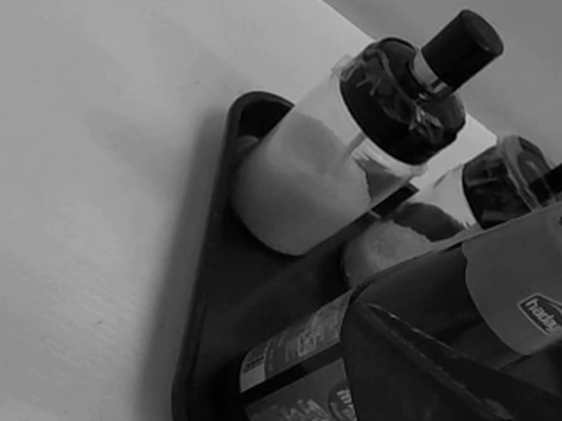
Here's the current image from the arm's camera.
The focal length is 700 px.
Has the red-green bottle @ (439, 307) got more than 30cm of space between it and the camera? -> No
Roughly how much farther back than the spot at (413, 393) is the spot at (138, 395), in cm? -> 16.3cm
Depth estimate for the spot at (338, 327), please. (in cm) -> 26.1cm
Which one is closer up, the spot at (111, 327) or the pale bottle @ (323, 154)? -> The spot at (111, 327)
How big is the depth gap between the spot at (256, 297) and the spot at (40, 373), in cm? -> 9.9cm
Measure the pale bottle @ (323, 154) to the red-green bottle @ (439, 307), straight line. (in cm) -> 12.0cm
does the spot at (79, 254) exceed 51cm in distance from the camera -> No
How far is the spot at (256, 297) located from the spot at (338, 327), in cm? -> 9.5cm
